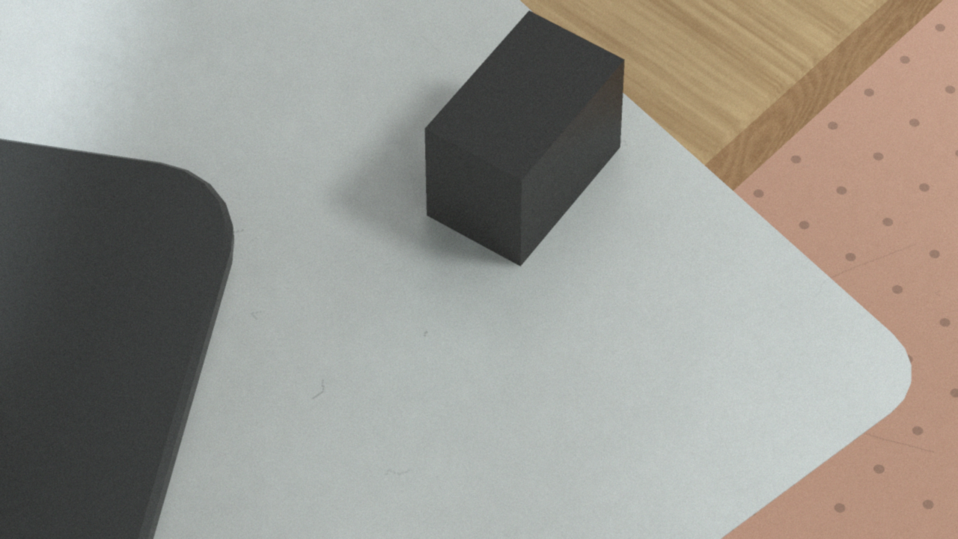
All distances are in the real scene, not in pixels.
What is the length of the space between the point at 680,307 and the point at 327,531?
0.382ft

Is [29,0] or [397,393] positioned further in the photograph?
[29,0]

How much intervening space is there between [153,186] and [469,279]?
0.09 metres

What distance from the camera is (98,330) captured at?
0.92 metres

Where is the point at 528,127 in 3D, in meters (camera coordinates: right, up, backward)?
(0.013, 0.037, -0.923)

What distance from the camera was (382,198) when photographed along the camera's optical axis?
3.140 ft

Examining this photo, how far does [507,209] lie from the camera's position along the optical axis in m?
0.93

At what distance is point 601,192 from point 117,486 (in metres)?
0.16

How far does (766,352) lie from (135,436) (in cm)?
16.8

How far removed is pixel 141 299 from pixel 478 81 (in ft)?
0.35

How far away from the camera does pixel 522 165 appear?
3.005 feet

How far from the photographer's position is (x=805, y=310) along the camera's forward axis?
93.5 cm

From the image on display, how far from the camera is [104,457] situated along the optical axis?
35.24 inches

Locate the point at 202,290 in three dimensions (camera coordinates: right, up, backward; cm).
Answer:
(-7.3, -0.6, -92.6)

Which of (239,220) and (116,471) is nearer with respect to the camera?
(116,471)

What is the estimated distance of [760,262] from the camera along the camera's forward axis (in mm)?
944

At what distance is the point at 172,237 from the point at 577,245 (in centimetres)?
10.9

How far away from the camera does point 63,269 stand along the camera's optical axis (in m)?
0.93

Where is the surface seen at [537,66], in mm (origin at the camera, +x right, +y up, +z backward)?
(16, 54, -936)

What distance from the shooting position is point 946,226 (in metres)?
1.81
